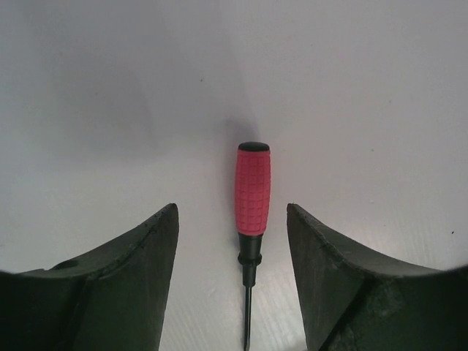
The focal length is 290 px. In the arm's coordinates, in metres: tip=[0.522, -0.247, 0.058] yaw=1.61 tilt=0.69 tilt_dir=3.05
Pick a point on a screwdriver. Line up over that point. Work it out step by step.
Screwdriver: pixel (252, 167)
Spot straight below the gripper: (226, 194)
Offset right in the image ≈ 0.014 m
Offset up in the image ≈ 0.020 m
Image right, in the arm's axes = (cos(yaw), sin(yaw)) = (cos(1.61), sin(1.61)) = (-0.039, 0.999)
Image up, in the arm's axes = (-sin(yaw), cos(yaw)) = (-0.999, -0.039)
Move = offset right × image right + offset up × image up = 0.014 × (-0.039, 0.999) + 0.020 × (-0.999, -0.039) = (-0.021, 0.013) m
Goal = tip + move = (0.522, -0.247) + (-0.021, 0.013) = (0.501, -0.234) m
Length of the move = √((-0.021)² + 0.013²) = 0.025 m
Lined up already (within 0.02 m)? 0.025 ≥ 0.02, so no
